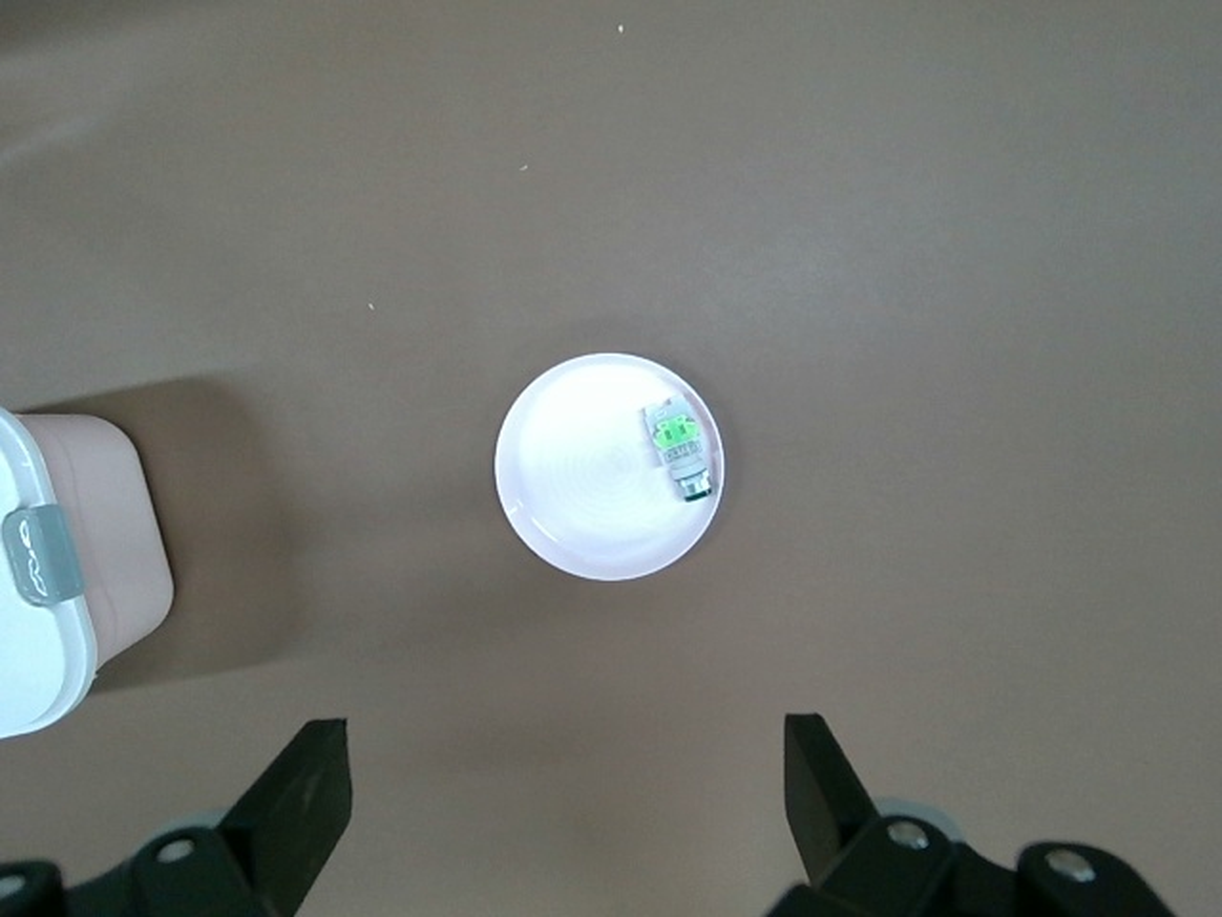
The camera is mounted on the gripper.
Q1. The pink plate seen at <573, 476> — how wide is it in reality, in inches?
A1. 7.3 inches

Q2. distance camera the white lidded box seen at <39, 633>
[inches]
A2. 19.2 inches

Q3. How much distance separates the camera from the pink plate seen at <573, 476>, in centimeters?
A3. 60.8 centimeters

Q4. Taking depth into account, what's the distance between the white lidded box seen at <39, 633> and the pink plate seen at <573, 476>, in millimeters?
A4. 384 millimeters

